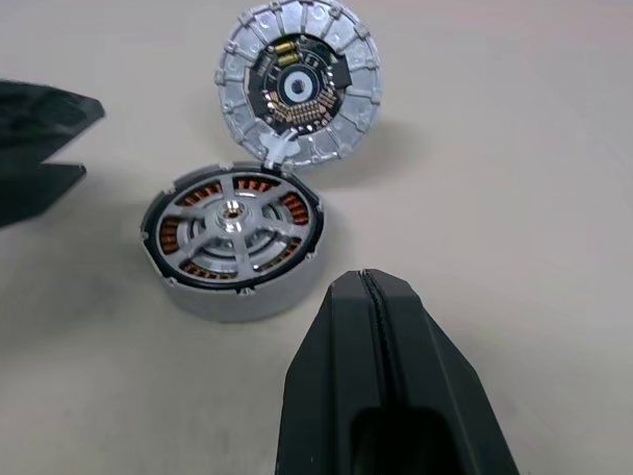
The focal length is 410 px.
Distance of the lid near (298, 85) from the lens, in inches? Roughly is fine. 9 in
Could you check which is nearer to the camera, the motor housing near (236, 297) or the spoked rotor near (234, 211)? the motor housing
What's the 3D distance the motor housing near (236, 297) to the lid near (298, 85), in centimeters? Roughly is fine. 12 cm
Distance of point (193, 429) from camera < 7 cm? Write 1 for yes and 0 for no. 0
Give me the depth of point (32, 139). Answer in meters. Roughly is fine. 0.15 m
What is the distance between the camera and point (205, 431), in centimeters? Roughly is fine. 17 cm
